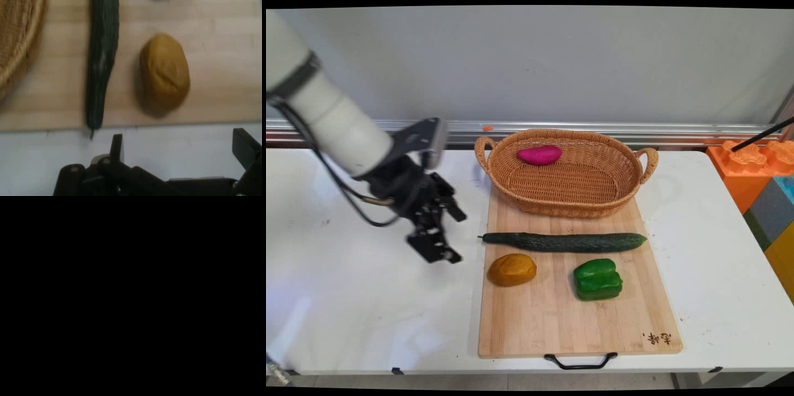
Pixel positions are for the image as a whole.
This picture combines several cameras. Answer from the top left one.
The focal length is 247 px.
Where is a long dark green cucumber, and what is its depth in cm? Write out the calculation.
Location: (101, 61)
Edges: (87, 68), (111, 70)
Size in the image = sqrt((111 - 87)^2 + (70 - 68)^2) = 24 px
True size ≈ 3.1 cm
Distance = focal length * true size / size in the image = 247 * 3.1 / 24 = 31.9 cm
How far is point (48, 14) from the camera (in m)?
0.34
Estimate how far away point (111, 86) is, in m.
0.33
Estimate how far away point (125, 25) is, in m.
0.34
